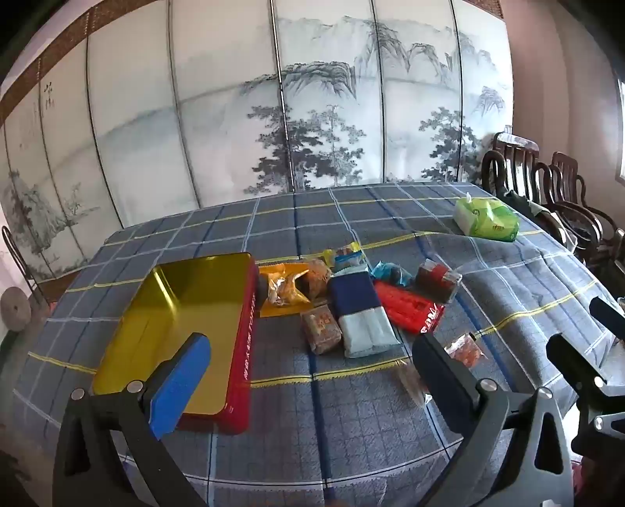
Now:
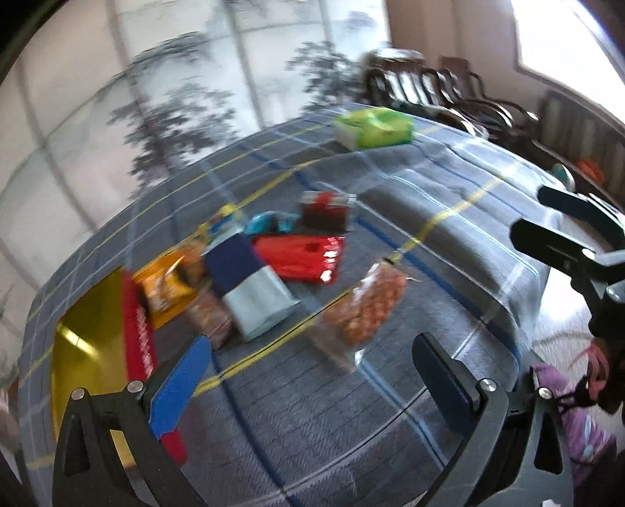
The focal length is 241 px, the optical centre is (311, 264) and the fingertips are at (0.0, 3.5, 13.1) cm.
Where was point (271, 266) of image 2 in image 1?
[384, 308]
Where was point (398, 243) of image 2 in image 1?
[481, 325]
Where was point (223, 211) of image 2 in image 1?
[351, 247]
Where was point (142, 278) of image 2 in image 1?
[265, 272]
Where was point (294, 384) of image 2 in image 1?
[373, 403]
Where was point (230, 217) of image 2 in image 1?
[356, 254]
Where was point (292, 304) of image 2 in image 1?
[395, 343]
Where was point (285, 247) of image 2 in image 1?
[397, 297]
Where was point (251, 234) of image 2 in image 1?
[373, 276]
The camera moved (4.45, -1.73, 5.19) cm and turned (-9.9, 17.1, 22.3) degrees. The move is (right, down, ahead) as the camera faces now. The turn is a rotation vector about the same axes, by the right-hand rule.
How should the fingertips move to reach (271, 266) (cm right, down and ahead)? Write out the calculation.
Match in image 1: (384, 308)
Lens distortion: too large to triangulate
Depth by eye ≈ 22.2 cm
Right of the camera = (x − centre x) × depth / focal length = (271 − 311) × 22.2 / 241 = -3.7 cm
Down from the camera = (y − centre y) × depth / focal length = (266 − 264) × 22.2 / 241 = 0.2 cm
Offset = (right, down, depth) − fingertips = (-3.7, 0.2, 22.2) − (0.0, 3.5, 13.1) = (-3.7, -3.3, 9.1) cm
Is that point where the fingertips would close? no
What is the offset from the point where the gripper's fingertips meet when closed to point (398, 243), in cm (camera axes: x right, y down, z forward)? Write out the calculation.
Match in image 1: (481, 325)
Lens distortion: too large to triangulate
Depth by eye ≈ 22.6 cm
Right of the camera ≈ 8.6 cm
Down from the camera ≈ -2.2 cm
Offset = (right, down, depth) − fingertips = (8.6, -2.2, 22.6) − (0.0, 3.5, 13.1) = (8.6, -5.7, 9.5) cm
Is that point where the fingertips would close? no
